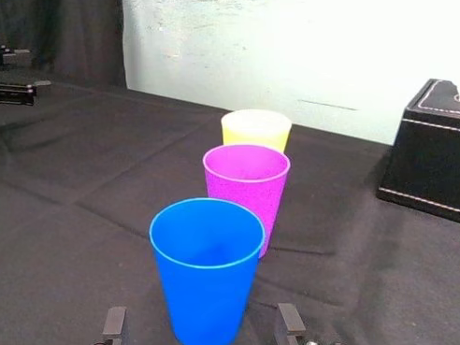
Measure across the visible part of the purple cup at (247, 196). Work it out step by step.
Real size ≈ 5.5 cm
Edges: (207, 185), (279, 205)
Size in pixels = √((279 − 207)² + (205 − 185)²) = 75 px
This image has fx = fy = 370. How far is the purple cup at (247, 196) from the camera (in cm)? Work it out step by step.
Distance from the camera = focal length × real size / size in pixels = 370 × 5.5 / 75 = 27.1 cm
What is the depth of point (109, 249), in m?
0.317
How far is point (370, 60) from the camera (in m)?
0.676
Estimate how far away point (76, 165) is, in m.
0.452
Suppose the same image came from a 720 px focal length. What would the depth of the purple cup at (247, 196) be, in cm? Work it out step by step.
Distance from the camera = focal length × real size / size in pixels = 720 × 5.5 / 75 = 52.8 cm
